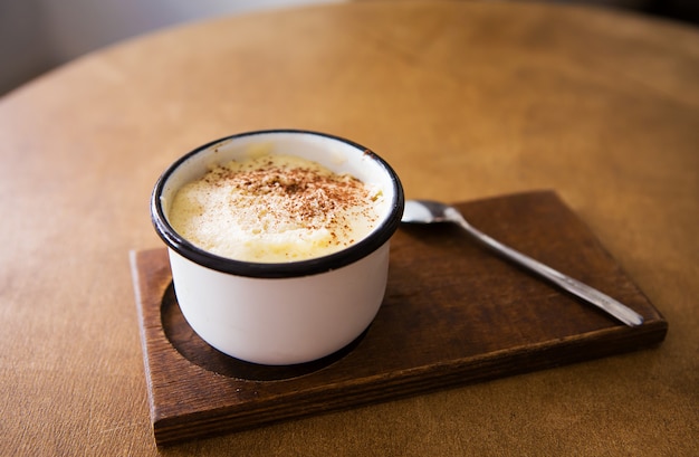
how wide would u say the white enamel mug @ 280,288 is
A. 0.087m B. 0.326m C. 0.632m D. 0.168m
A

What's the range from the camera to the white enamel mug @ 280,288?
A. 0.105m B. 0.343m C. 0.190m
B

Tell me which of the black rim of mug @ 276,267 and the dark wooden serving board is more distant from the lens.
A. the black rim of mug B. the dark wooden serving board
B

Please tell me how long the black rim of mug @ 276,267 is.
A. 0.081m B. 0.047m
A

